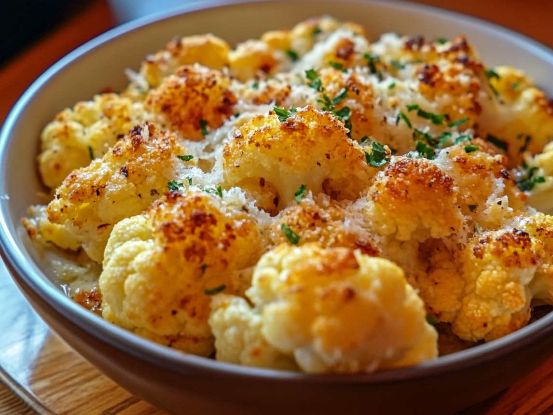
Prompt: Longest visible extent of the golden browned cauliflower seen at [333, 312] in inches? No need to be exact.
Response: 2 in

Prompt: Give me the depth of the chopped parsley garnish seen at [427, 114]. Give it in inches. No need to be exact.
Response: 11 in

